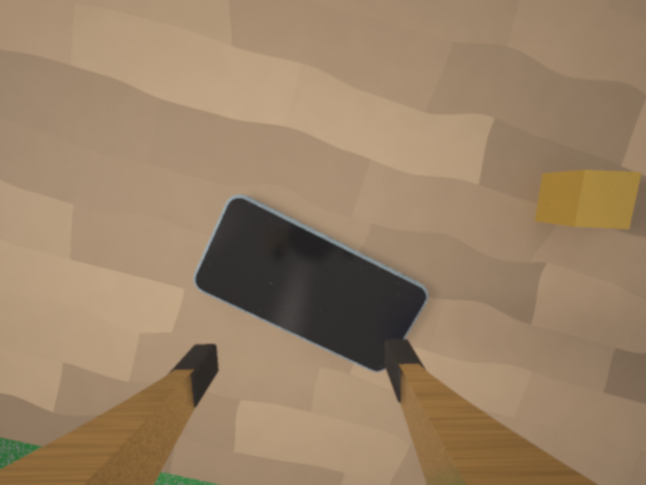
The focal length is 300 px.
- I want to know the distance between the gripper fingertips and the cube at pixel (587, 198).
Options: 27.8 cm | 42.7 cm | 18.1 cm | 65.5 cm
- 18.1 cm
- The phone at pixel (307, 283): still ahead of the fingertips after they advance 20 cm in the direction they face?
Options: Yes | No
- No
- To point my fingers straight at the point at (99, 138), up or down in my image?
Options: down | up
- up
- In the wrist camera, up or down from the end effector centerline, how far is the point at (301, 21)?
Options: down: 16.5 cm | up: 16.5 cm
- up: 16.5 cm
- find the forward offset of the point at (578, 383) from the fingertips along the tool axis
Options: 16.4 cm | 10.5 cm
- 10.5 cm
